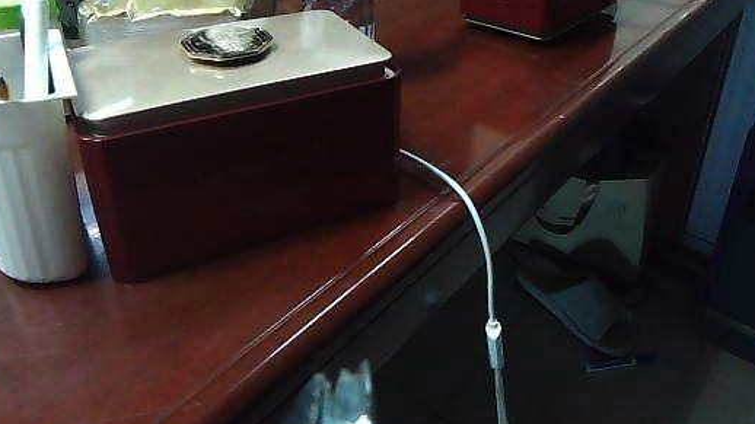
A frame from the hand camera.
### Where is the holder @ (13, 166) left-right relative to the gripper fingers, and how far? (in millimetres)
158 millimetres to the left

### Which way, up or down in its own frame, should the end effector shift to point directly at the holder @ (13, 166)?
down

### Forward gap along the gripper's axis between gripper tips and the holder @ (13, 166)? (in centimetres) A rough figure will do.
approximately 17 centimetres

